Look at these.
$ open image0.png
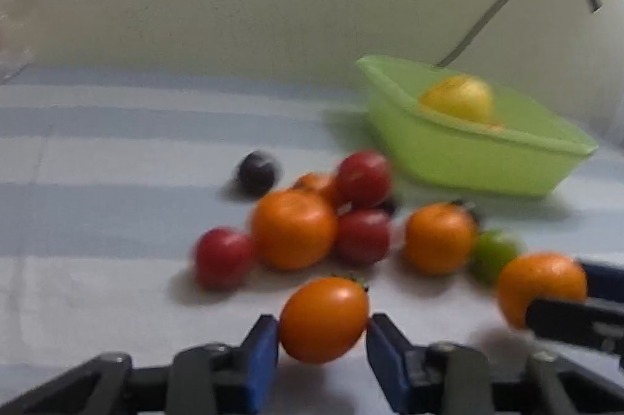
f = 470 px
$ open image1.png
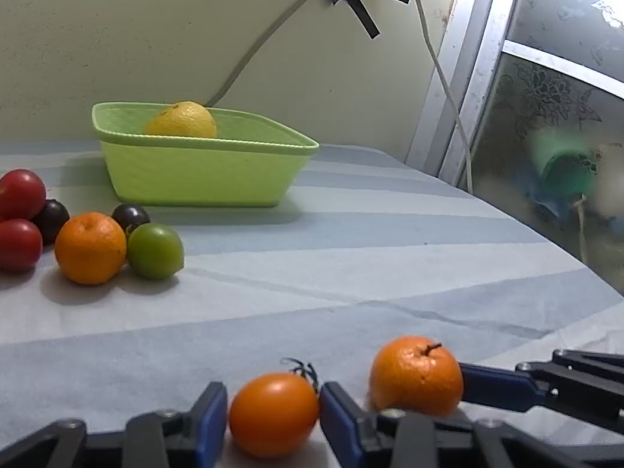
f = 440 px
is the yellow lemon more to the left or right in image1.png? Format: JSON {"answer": "left"}
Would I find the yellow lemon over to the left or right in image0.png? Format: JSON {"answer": "right"}
